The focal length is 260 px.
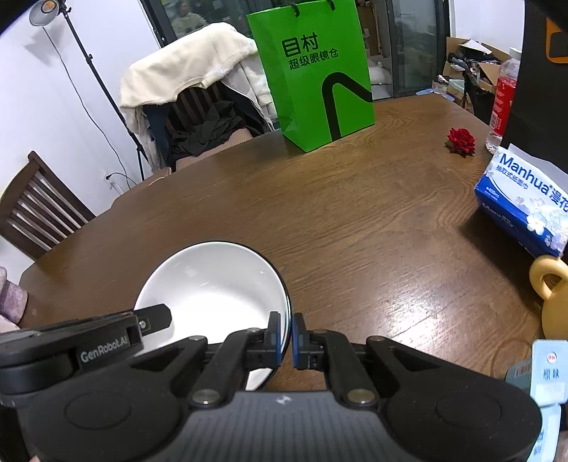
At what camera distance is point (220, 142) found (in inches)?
43.11

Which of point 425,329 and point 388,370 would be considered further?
point 425,329

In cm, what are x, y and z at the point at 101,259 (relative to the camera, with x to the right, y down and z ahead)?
(-38.5, 0.6, 45.7)

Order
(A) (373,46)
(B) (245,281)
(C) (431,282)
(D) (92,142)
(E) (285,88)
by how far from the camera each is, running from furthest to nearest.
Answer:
(A) (373,46), (D) (92,142), (E) (285,88), (C) (431,282), (B) (245,281)

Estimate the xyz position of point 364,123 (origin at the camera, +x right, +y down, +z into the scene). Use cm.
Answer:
(16.3, -27.5, 48.0)

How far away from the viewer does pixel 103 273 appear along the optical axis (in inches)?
17.03

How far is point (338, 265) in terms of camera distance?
33.1 centimetres

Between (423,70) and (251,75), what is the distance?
198.8 centimetres

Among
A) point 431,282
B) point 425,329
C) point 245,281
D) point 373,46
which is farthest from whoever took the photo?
point 373,46

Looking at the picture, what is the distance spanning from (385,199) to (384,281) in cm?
13.8

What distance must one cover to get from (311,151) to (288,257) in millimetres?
239

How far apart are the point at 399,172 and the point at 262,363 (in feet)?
1.332

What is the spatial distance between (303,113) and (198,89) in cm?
89.8

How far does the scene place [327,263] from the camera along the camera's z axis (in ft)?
1.103

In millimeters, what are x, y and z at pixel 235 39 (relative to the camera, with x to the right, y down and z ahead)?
(-218, -947, 848)

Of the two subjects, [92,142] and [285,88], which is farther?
[92,142]

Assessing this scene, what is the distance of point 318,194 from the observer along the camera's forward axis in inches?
16.03

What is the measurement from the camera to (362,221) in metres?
0.361

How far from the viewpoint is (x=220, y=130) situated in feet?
3.583

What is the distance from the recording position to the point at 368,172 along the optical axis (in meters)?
0.414

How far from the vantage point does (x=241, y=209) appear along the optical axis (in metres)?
0.429

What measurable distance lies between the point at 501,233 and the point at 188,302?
41.2 centimetres

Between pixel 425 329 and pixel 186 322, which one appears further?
pixel 425 329
